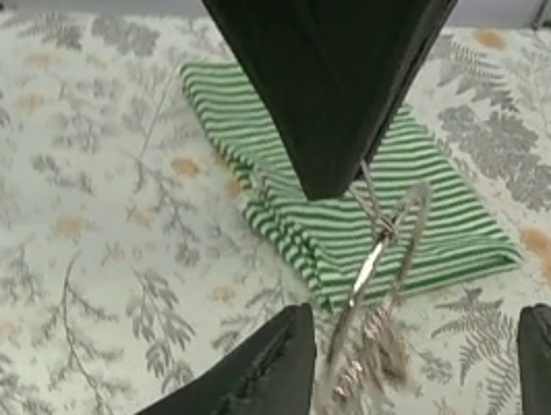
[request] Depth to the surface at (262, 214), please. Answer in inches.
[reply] ~23.8in
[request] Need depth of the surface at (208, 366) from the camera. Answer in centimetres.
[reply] ~51.9cm
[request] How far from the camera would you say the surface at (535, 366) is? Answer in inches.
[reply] ~4.7in
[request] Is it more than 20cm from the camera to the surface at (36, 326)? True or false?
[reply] true
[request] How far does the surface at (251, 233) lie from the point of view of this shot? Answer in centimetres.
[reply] ~60.8cm
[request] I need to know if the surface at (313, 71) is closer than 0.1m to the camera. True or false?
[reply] false
